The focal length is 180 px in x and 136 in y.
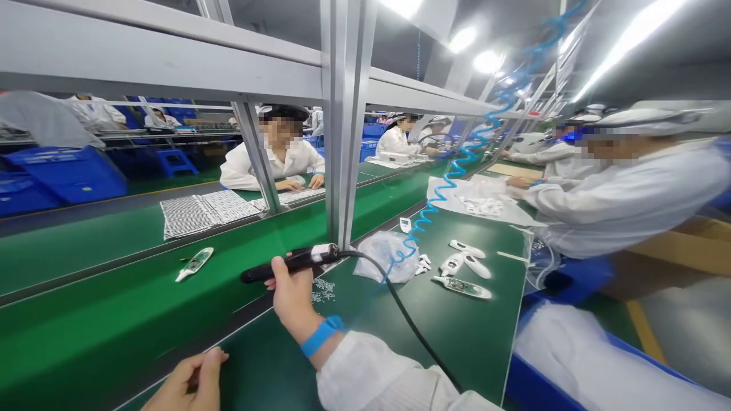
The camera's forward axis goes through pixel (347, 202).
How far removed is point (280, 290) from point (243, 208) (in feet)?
1.813

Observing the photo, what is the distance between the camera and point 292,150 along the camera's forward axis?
39.38 inches

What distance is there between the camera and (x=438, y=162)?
1.717 m

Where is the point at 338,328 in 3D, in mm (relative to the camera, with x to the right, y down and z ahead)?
(-12, 226, 239)

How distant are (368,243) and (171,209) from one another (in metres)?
0.766

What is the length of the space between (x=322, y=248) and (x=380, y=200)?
586 mm

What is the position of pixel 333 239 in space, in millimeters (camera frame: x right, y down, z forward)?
(-31, 104, 388)

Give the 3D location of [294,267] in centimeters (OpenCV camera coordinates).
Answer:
(-9.1, 14.8, 30.5)

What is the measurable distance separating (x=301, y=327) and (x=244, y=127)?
564 mm

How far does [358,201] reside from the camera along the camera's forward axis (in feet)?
2.594

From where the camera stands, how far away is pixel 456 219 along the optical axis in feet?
2.334

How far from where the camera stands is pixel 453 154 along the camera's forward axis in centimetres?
194.1

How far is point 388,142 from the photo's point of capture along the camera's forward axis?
1656mm

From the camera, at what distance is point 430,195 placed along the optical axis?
2.852 feet

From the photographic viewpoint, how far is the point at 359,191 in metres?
0.925

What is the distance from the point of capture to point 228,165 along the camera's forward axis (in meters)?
0.815
